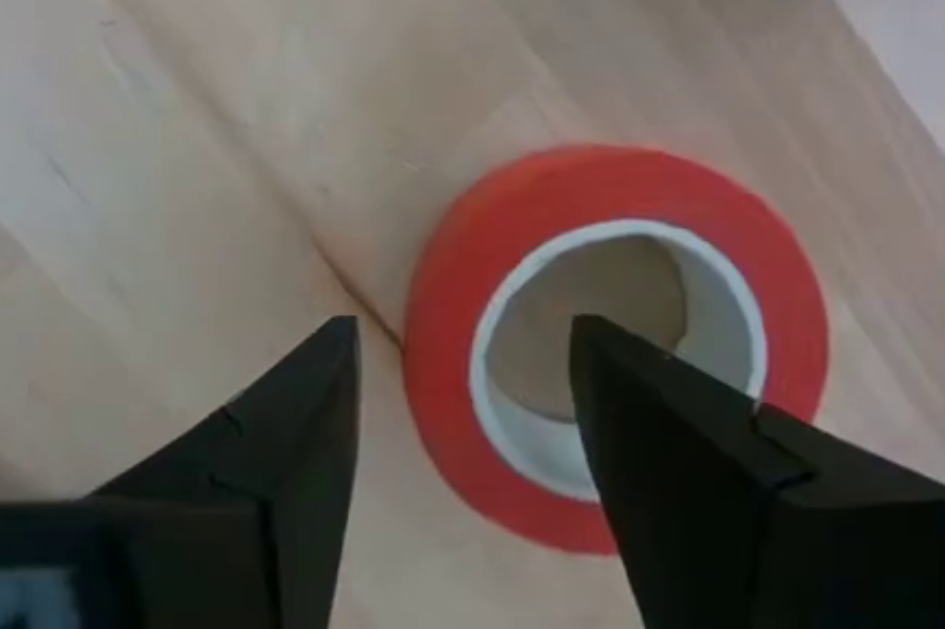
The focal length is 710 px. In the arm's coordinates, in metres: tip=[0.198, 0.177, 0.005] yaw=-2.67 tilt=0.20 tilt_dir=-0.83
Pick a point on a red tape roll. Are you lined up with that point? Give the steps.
Red tape roll: at (580, 194)
Spot straight below the gripper: (481, 351)
Gap right in the image: about 0.015 m
Gap up in the image: about 0.024 m
Image right, in the arm's axes = (cos(yaw), sin(yaw)) = (cos(-2.67), sin(-2.67)) = (-0.891, -0.454)
Image up, in the arm's axes = (-sin(yaw), cos(yaw)) = (0.454, -0.891)
Move = gap right * image right + gap up * image up = 0.015 * (-0.891, -0.454) + 0.024 * (0.454, -0.891) = (-0.002, -0.028) m
Goal = tip + move = (0.198, 0.177) + (-0.002, -0.028) = (0.196, 0.149) m
Distance to move = sqrt((-0.002)^2 + (-0.028)^2) = 0.028 m
Lined up (within 0.02 m)? 0.028 >= 0.02, so no
